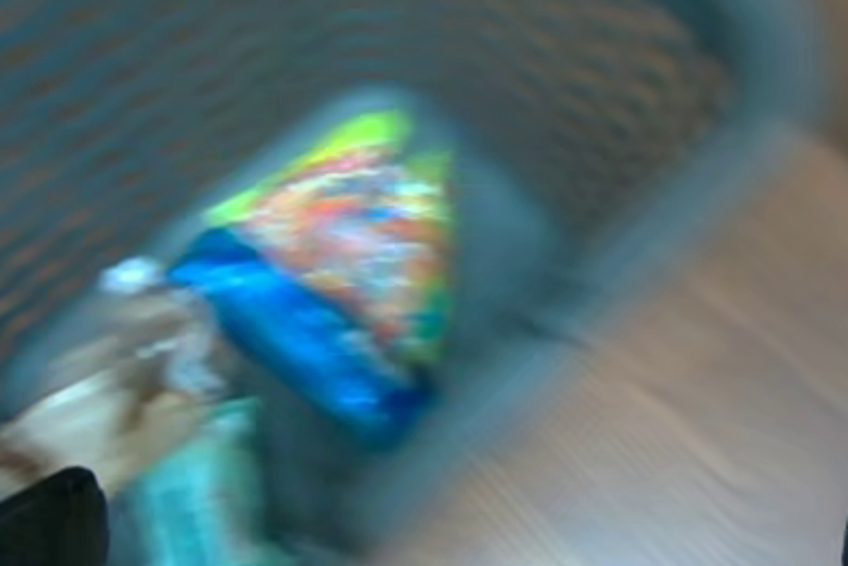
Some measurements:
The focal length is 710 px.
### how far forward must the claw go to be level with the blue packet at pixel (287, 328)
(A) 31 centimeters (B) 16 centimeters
A

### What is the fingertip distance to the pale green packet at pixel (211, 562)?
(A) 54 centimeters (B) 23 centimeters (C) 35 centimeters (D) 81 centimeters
C

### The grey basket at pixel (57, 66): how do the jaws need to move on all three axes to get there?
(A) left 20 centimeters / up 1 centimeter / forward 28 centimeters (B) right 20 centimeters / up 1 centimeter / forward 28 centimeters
A

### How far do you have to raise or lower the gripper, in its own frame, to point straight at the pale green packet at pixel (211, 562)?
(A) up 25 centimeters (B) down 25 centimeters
B

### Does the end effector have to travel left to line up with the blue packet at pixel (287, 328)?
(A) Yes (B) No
A

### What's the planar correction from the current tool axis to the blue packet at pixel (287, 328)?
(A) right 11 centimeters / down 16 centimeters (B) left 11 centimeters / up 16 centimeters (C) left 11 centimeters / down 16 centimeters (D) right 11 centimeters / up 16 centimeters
C

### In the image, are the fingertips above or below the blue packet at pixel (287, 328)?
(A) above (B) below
B

